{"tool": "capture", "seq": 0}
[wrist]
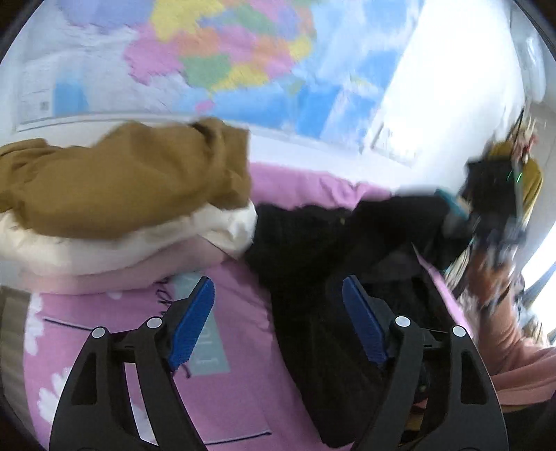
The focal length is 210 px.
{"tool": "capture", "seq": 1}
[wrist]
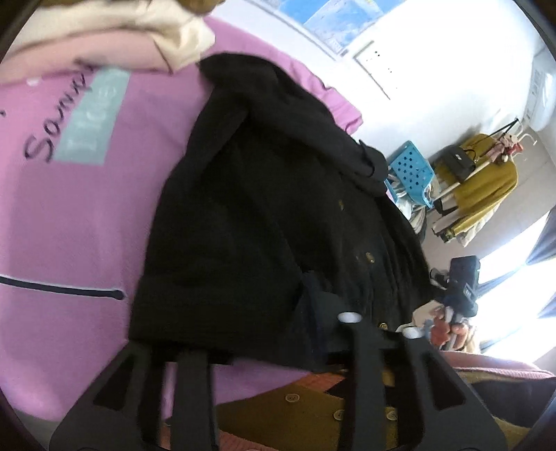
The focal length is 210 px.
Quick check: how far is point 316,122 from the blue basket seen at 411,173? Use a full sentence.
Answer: Going straight from point 316,122 to the blue basket seen at 411,173 covers 820 mm.
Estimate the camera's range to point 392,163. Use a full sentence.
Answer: The photo places point 392,163 at a depth of 926 mm.
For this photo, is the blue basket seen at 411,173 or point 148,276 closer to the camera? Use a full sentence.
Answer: Between the blue basket seen at 411,173 and point 148,276, the one more in the foreground is point 148,276.
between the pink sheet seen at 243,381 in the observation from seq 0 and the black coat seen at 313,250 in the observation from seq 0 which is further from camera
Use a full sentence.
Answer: When the pink sheet seen at 243,381 in the observation from seq 0 and the black coat seen at 313,250 in the observation from seq 0 are compared by camera distance, the farther is the black coat.
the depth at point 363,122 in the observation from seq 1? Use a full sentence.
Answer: The distance from the camera to point 363,122 in the observation from seq 1 is 689 mm.
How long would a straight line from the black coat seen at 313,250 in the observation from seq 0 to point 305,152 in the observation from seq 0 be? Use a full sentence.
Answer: As the crow flies, the black coat seen at 313,250 in the observation from seq 0 to point 305,152 in the observation from seq 0 is 283 mm.
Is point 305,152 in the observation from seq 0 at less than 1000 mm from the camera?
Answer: Yes.
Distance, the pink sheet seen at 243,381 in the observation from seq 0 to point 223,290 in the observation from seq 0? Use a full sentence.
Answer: Between the pink sheet seen at 243,381 in the observation from seq 0 and point 223,290 in the observation from seq 0, the distance is 135 mm.
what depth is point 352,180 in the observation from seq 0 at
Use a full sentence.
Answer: Point 352,180 in the observation from seq 0 lies at roughly 620 mm from the camera.
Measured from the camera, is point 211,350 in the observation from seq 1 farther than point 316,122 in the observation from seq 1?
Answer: No.
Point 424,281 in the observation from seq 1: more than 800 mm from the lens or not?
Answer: No.
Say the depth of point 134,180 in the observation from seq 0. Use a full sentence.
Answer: In camera coordinates, point 134,180 in the observation from seq 0 has a depth of 162 mm.
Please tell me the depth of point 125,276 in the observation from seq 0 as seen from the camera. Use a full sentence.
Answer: Point 125,276 in the observation from seq 0 appears at a camera distance of 219 mm.
